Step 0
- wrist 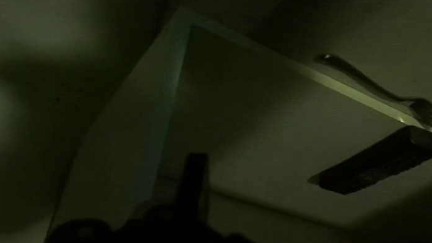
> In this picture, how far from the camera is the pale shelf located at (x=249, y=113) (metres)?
The camera is 0.519 metres from the pale shelf located at (x=249, y=113).
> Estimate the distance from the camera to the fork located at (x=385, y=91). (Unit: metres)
The camera is 0.458 metres from the fork located at (x=385, y=91).
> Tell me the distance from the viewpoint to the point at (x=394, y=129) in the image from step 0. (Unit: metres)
It's about 0.503 metres away.
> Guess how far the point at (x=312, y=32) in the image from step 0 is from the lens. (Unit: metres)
The point at (x=312, y=32) in the image from step 0 sits about 0.405 metres away.
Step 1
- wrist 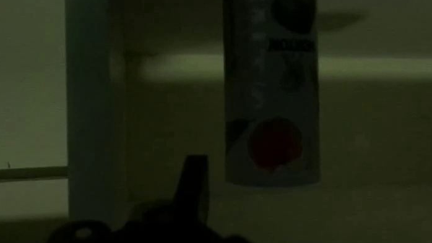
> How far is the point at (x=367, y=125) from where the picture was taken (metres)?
It's roughly 0.571 metres from the lens.
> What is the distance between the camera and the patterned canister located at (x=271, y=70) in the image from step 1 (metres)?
The patterned canister located at (x=271, y=70) in the image from step 1 sits about 0.175 metres away.
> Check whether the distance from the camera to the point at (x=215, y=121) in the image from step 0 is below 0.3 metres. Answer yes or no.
no
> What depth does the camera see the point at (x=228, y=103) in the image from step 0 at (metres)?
Roughly 0.509 metres from the viewpoint.
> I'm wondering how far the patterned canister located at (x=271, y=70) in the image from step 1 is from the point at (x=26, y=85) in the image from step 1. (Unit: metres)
Straight line: 0.423 metres.
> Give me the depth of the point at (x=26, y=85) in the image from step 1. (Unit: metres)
I'd estimate 0.526 metres.
